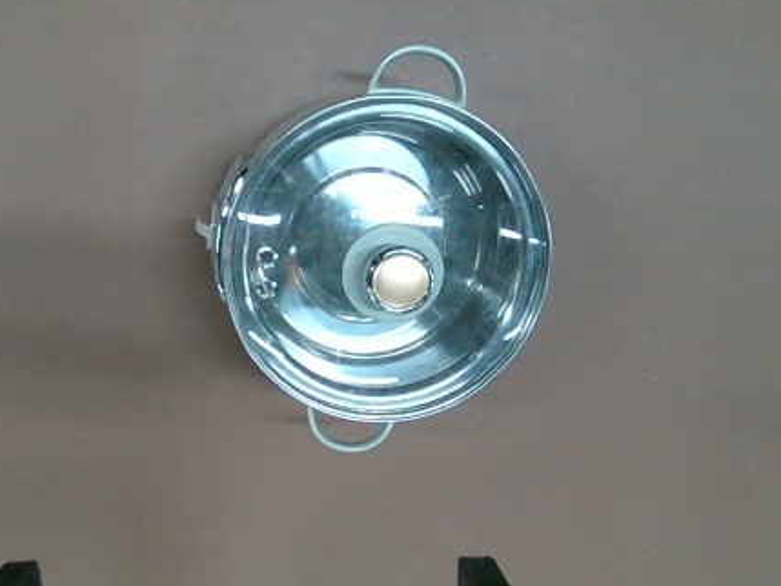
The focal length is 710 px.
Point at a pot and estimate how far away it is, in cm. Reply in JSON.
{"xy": [379, 233], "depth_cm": 47.2}
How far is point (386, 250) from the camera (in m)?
0.463
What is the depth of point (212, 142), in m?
0.612
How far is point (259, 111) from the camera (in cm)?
60.8
